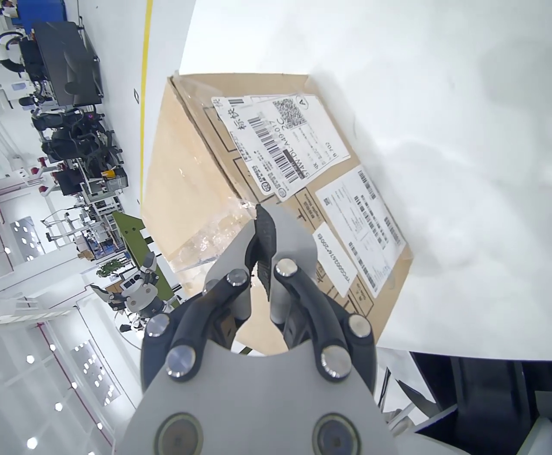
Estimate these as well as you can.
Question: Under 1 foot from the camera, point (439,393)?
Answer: No

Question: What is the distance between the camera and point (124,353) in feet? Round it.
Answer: 16

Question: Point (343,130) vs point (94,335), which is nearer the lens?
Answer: point (343,130)

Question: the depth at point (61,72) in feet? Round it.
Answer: 8

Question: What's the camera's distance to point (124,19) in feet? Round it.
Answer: 6

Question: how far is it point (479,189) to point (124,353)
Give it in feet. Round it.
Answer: 23

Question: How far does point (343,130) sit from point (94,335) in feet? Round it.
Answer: 23

